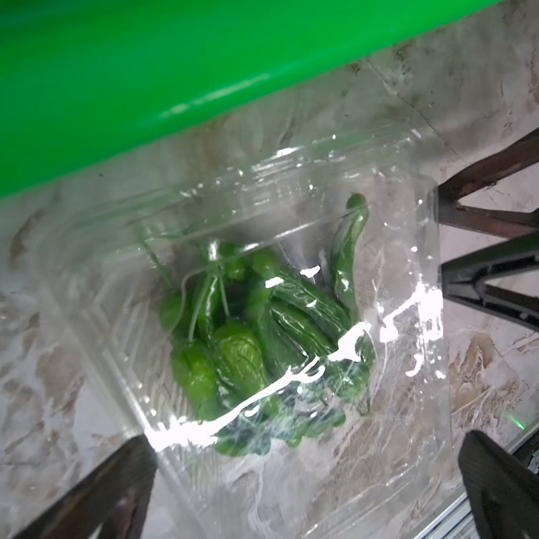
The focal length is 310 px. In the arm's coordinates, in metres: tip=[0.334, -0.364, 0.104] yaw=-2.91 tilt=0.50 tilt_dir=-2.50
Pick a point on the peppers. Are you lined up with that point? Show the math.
Peppers: pixel (236, 350)
Going straight down, the gripper lands at: (252, 350)
Gap right in the image ≈ -0.007 m
Gap up in the image ≈ 0.002 m
Image right, in the arm's axes = (cos(yaw), sin(yaw)) = (cos(-2.91), sin(-2.91)) = (-0.973, -0.230)
Image up, in the arm's axes = (-sin(yaw), cos(yaw)) = (0.230, -0.973)
Move = gap right × image right + gap up × image up = -0.007 × (-0.973, -0.230) + 0.002 × (0.230, -0.973) = (0.007, 0.000) m
Target = tip + move = (0.334, -0.364) + (0.007, 0.000) = (0.341, -0.364) m
Distance to move = √(0.007² + 0.000²) = 0.007 m
Lined up (within 0.02 m)? 0.007 < 0.02, so yes
